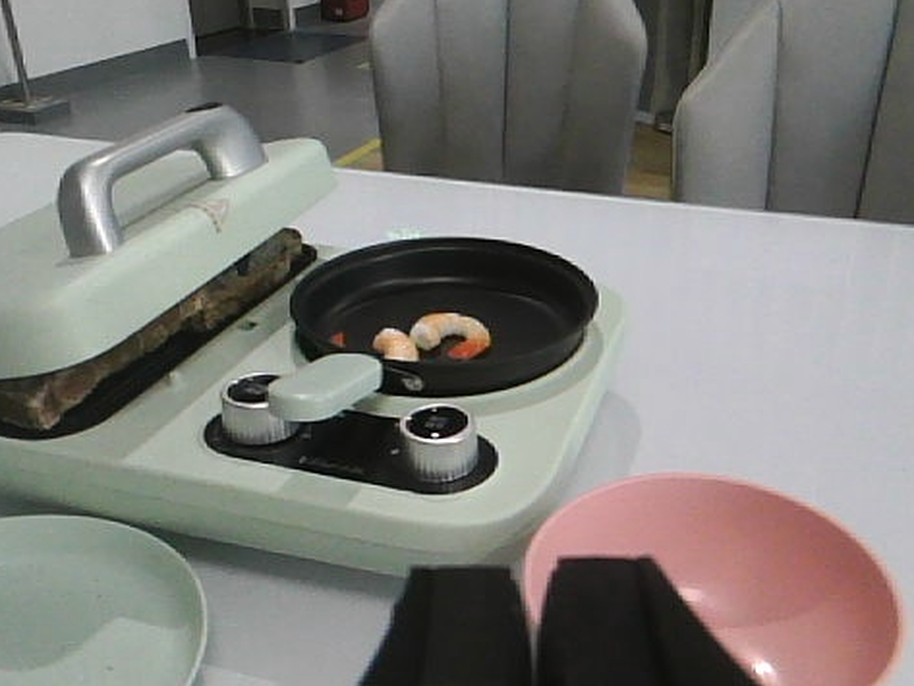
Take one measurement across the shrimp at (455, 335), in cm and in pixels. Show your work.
Physical span ~ 3.9 cm
Edge pixels: (416, 324), (488, 345)
Span in pixels = sqrt((488 - 416)**2 + (345 - 324)**2) = 75 px
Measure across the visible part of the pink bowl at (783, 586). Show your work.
Physical span ~ 12.8 cm
Edge pixels: (551, 516), (899, 652)
Span in pixels = sqrt((899 - 551)**2 + (652 - 516)**2) = 374 px
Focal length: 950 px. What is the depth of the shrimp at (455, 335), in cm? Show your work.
Depth = focal length * physical span / span in pixels = 950 * 3.9 / 75 = 49.4 cm
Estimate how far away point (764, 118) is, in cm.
122.6
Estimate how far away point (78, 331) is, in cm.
38.8
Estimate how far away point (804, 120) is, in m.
1.226
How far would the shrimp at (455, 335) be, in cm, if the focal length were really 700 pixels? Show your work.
Depth = focal length * physical span / span in pixels = 700 * 3.9 / 75 = 36.4 cm
